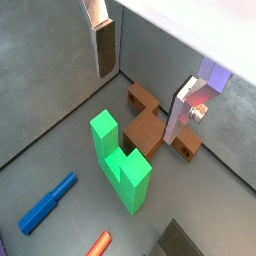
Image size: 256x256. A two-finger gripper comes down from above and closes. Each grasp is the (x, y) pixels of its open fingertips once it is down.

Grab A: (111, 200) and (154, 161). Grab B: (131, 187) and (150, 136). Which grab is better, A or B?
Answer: A

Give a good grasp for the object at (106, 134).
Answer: [[116, 203], [131, 147]]

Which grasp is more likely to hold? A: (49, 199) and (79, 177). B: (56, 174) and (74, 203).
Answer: B

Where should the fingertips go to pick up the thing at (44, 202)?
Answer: [[44, 192], [59, 214]]

